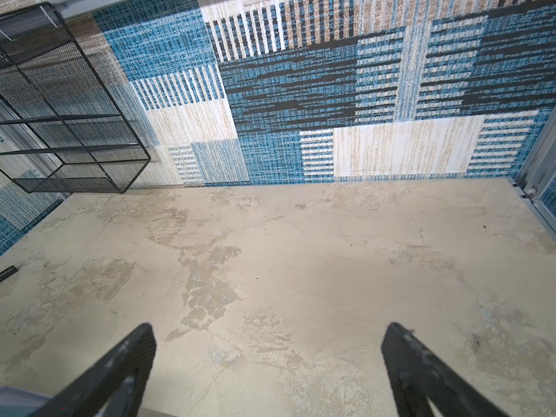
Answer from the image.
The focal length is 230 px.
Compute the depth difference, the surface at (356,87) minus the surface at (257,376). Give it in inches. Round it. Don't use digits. five inches
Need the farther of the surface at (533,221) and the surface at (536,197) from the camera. the surface at (536,197)
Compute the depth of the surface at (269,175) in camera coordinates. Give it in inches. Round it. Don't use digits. twenty-three inches
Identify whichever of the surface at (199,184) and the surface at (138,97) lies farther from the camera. the surface at (199,184)
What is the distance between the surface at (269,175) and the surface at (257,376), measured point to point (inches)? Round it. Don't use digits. sixteen inches
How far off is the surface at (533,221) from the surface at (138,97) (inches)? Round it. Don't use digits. thirty inches
